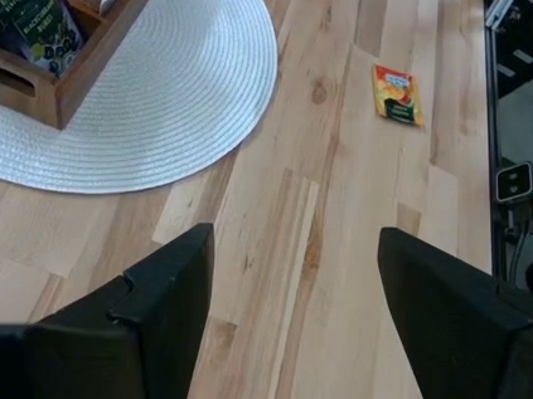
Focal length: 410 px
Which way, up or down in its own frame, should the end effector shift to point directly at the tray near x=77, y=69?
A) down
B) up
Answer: B
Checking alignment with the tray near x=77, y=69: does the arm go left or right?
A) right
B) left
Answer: B
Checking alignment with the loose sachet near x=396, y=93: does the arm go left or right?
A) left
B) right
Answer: B
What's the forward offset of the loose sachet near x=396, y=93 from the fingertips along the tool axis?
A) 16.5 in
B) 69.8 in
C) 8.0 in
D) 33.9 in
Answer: A
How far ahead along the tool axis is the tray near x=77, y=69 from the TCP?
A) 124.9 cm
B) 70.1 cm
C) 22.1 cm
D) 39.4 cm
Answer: C
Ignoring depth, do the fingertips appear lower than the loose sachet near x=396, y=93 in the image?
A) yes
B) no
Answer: A
